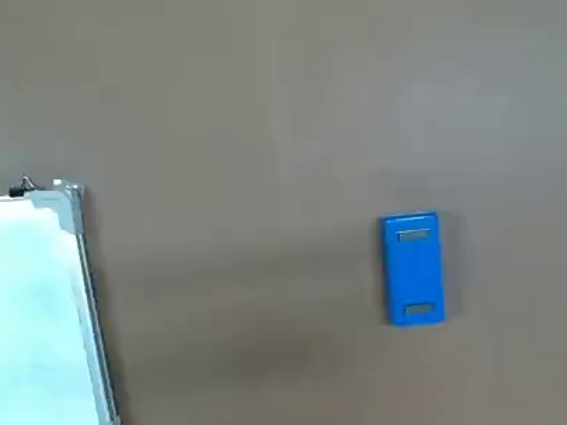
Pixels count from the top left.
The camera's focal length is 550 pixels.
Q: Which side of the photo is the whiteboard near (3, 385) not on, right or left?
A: right
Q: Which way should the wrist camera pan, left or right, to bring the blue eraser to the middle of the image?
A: right
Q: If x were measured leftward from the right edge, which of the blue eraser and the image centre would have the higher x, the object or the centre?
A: the centre
